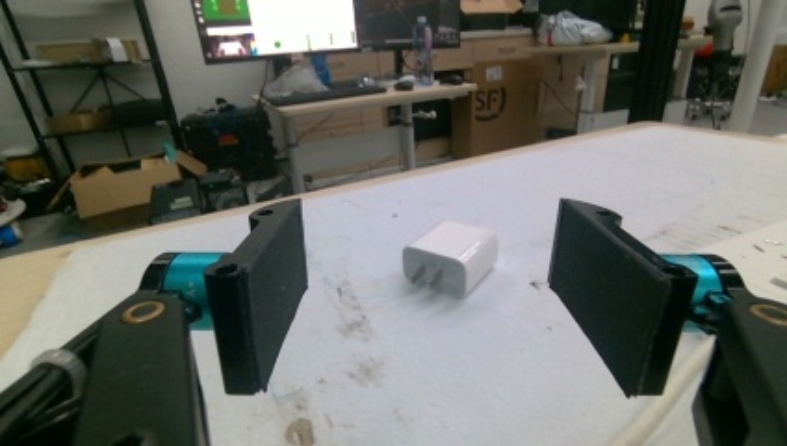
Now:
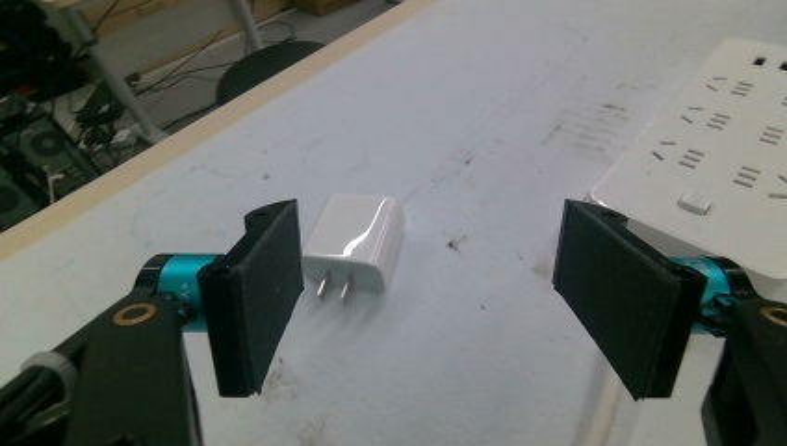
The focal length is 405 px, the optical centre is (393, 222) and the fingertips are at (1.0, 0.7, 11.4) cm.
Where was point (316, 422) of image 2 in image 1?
[376, 359]
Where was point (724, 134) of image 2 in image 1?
out of view
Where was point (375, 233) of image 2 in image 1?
[470, 246]
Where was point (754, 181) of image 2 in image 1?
out of view
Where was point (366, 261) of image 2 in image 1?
[457, 258]
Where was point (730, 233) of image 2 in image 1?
out of view
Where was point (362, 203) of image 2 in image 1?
[466, 230]
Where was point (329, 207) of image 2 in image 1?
[439, 227]
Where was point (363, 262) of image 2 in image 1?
[454, 258]
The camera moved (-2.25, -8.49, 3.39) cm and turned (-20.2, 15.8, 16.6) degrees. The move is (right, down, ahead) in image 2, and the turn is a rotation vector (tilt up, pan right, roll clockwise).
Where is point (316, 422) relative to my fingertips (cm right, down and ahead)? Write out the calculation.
In image 1: (376, 359)
Lens distortion: small
Corrected for the turn = (376, 359) rotated by (20.2, -15.8, -16.6) degrees = (284, 230)
Shift in y = 230 - 422 = -192 px
Pixels from centre = 230 - 222 = 8 px
Depth = (focal length * move down - pixels from centre * move ahead) / shift = (405 * (-8.49) - 8 * 3.39) / (-192) = (-3438.45 - 27.12) / (-192) = -3465.57 / (-192) = 18.0 cm
Right of the camera = (x - centre x) * depth / focal length = (316 - 393) * 18.0 / 405 = -3.4 cm
Down from the camera = (y - centre y) * depth / focal length = (422 - 222) * 18.0 / 405 = 8.9 cm
From the fingertips = (right, down, depth) - fingertips = (-3.4, 8.9, 18.0) - (1.0, 0.7, 11.4) = (-4.4, 8.2, 6.6) cm
Between the fingers? no
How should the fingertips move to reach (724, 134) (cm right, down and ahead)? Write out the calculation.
In image 1: out of view, so can't triangulate
Depth ~ 22.5 cm
Right of the camera ~ 18.6 cm
Down from the camera ~ -5.0 cm
From the fingertips = (right, down, depth) - fingertips = (18.6, -5.0, 22.5) - (1.0, 0.7, 11.4) = (17.6, -5.7, 11.1) cm
Between the fingers? no
